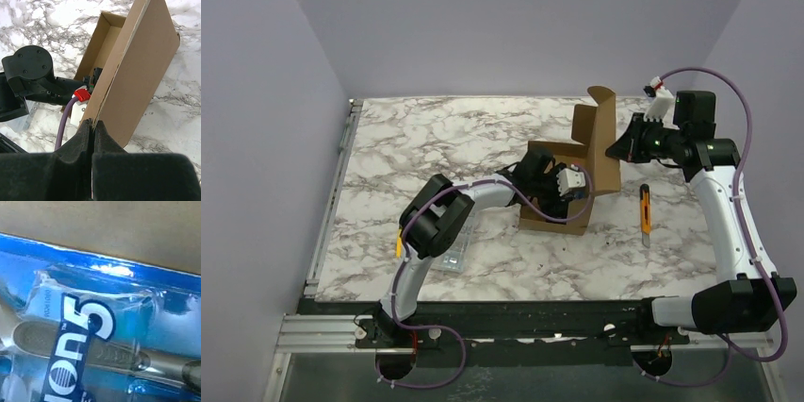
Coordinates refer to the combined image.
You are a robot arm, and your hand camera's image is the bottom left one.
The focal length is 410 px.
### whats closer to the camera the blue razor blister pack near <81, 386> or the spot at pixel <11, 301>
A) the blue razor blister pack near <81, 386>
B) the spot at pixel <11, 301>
A

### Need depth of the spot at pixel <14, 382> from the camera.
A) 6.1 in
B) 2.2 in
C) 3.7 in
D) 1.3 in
A

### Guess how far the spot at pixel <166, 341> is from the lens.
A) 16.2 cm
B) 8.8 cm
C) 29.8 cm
A

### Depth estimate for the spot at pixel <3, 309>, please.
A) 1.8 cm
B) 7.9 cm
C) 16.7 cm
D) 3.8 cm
C

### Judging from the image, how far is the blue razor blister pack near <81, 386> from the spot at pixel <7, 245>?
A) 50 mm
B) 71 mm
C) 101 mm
B

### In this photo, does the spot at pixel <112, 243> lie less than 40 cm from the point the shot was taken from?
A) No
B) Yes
B

